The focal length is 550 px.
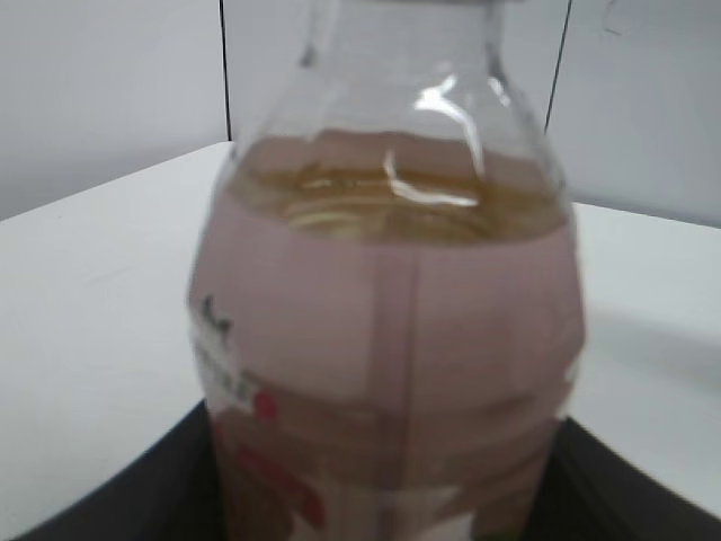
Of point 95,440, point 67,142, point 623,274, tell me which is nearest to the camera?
point 95,440

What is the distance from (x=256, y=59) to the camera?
62.9 centimetres

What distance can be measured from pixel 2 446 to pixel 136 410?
5.2 cm

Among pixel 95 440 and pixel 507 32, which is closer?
pixel 95 440

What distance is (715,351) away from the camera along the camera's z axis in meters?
0.32

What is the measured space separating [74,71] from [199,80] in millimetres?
151

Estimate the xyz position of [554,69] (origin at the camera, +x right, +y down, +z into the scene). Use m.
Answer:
(0.169, -0.159, 0.486)

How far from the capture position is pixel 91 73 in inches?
20.43

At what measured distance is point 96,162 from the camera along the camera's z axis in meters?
0.55

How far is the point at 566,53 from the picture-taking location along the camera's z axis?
47.6 centimetres

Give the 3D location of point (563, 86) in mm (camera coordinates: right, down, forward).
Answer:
(177, -145, 487)

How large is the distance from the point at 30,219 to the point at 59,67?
0.15 m

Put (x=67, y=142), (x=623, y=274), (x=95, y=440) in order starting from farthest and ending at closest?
(x=67, y=142), (x=623, y=274), (x=95, y=440)

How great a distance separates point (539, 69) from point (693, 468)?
0.36 metres

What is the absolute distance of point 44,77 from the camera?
483 mm

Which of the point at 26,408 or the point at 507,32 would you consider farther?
the point at 507,32

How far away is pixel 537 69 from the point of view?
1.609ft

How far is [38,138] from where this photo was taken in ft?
1.62

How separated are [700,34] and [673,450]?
33.7 cm

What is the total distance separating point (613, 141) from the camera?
0.49 m

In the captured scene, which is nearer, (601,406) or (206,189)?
(601,406)

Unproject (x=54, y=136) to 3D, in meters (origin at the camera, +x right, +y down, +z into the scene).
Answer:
(-0.277, -0.104, 0.507)

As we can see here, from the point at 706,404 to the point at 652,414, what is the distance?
33 mm
